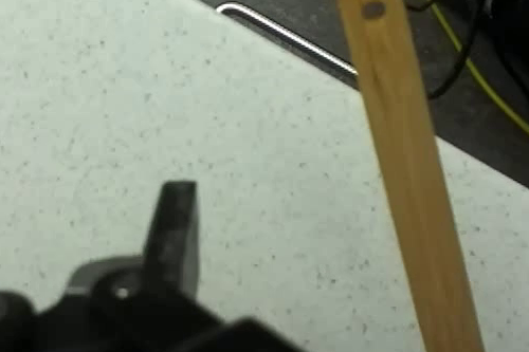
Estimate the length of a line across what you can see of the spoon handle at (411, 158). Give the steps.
True size ≈ 1.5 cm
Endpoints: (379, 167), (439, 152)
Size in the image = √((439 - 379)² + (167 - 152)²) = 62 px
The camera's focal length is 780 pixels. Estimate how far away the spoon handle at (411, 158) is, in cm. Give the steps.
Depth = focal length × true size / size in the image = 780 × 1.5 / 62 = 18.9 cm
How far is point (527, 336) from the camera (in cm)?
30.7
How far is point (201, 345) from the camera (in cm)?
9.4
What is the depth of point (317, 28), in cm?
129.0
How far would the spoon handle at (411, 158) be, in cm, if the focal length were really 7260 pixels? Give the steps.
Depth = focal length × true size / size in the image = 7260 × 1.5 / 62 = 175.6 cm
